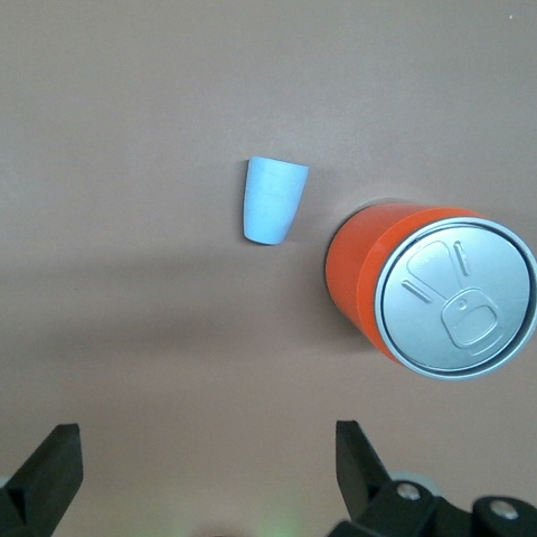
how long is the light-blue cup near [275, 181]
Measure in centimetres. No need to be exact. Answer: It's 11 cm long.
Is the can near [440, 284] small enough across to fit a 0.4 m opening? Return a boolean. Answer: true
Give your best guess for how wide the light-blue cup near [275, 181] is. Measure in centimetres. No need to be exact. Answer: 7 cm, roughly.
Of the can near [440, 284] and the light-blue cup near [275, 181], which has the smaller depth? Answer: It looks like the can is nearer.
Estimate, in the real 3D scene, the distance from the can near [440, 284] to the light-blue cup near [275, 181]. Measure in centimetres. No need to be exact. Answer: Just about 23 cm.
